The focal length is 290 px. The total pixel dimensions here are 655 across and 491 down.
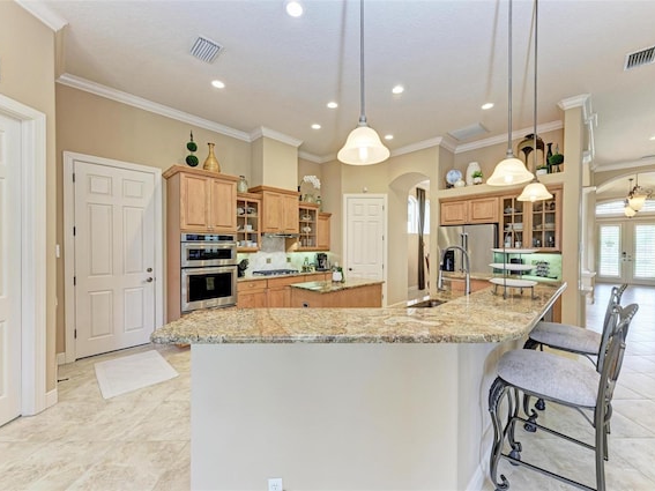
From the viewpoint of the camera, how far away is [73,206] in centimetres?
347

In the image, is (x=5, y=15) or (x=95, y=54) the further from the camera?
(x=95, y=54)

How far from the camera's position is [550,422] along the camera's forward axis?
7.28 feet

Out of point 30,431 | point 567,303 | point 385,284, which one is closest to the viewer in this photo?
point 30,431

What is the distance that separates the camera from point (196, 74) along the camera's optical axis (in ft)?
11.0

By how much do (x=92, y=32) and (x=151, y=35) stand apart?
51 cm

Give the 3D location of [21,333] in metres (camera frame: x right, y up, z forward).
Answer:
(-2.39, -0.69, 2.38)

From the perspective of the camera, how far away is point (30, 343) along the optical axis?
240 cm

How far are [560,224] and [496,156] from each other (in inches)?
69.0

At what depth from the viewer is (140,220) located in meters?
3.94

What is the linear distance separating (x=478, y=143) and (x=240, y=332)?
217 inches

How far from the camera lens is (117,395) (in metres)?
2.71

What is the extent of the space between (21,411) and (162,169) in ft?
9.72

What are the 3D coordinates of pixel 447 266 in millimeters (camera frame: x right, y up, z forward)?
(2191, -378, 5220)

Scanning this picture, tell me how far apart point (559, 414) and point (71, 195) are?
5.32 metres

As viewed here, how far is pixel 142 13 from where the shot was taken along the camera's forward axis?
249cm

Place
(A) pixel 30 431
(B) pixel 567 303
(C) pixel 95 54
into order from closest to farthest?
(A) pixel 30 431 → (C) pixel 95 54 → (B) pixel 567 303

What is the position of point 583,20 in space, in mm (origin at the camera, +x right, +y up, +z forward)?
(2172, 1902, 2392)

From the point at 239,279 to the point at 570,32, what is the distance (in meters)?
4.68

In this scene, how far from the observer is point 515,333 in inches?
47.7

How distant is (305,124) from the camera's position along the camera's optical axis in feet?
15.3

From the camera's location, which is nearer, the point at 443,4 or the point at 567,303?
the point at 443,4
